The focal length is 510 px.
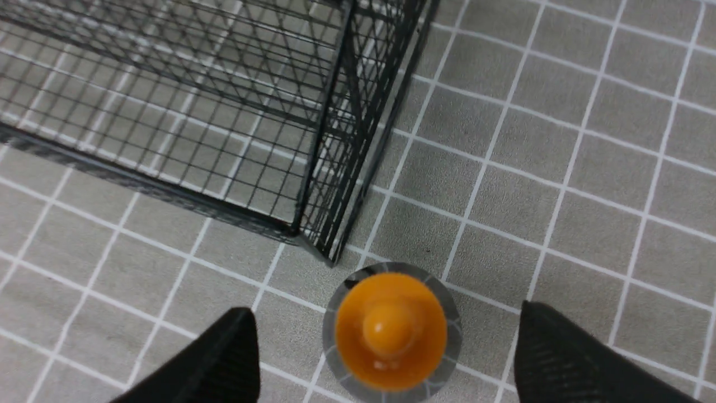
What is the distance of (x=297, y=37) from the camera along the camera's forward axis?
33.8cm

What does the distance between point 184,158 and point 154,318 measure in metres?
0.099

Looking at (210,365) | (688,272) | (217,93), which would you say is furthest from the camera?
(217,93)

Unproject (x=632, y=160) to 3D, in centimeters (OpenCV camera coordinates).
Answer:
(16.0, -3.0, 30.9)

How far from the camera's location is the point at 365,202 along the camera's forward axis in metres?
0.308

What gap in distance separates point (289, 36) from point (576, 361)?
301mm

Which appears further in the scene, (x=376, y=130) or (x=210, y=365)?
(x=376, y=130)

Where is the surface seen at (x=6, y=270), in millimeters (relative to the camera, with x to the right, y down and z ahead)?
(-216, 36, 303)

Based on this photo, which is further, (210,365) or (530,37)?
(530,37)

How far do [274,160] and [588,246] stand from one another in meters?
0.194

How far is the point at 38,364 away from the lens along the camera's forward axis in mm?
288

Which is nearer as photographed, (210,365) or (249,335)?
(210,365)

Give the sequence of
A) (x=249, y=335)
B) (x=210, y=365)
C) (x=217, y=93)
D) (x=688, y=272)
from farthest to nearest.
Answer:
(x=217, y=93) → (x=688, y=272) → (x=249, y=335) → (x=210, y=365)

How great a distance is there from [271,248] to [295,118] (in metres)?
0.085

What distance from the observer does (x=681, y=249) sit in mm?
293

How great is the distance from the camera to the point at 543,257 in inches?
11.61

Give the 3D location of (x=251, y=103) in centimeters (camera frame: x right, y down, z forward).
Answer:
(-7.5, -6.9, 32.6)

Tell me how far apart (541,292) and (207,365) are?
0.238 meters

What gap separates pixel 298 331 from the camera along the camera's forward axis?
11.35 inches

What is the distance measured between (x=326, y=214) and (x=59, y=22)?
251 millimetres

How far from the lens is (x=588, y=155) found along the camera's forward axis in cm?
31.1

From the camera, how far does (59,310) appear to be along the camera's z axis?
0.296 meters

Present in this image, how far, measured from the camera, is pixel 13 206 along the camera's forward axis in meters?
0.315
